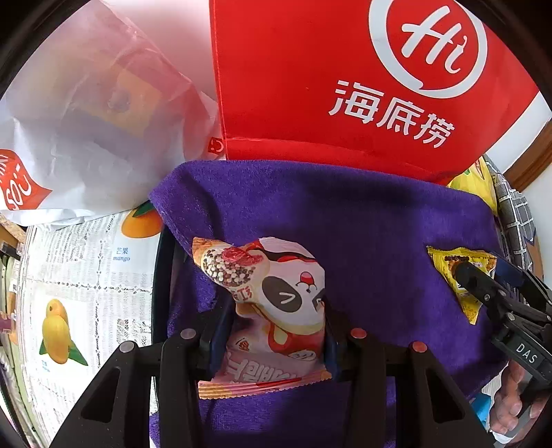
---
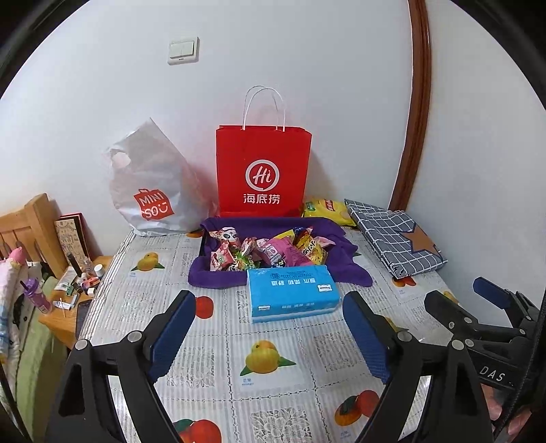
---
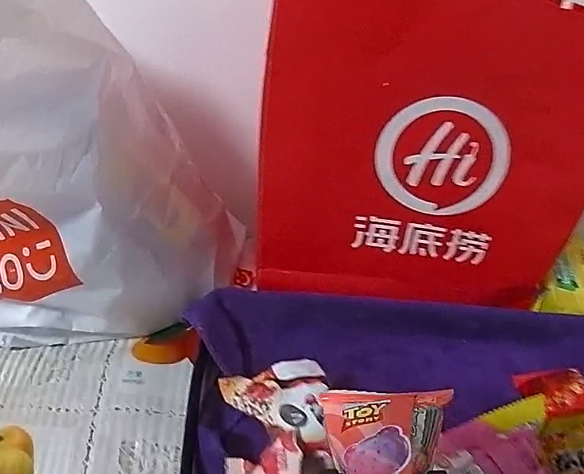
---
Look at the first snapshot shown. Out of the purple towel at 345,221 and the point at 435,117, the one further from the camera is the purple towel at 345,221.
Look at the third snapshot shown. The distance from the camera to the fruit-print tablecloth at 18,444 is 278 mm.
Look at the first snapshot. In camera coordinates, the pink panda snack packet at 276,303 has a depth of 77 mm.
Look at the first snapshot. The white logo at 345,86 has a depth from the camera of 90 mm.
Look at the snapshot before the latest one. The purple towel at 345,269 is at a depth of 426 mm.
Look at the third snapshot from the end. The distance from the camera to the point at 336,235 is 157 mm.
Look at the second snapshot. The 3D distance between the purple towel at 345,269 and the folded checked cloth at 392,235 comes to 288 mm.
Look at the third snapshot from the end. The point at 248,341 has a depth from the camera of 83 mm.
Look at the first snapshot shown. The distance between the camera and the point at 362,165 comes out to 146 mm.
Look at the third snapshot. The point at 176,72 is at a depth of 379 mm.
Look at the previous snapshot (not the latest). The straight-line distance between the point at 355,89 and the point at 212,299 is 700 mm.
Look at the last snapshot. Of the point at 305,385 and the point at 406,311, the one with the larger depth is the point at 406,311.
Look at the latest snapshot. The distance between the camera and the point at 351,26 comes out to 251 mm.
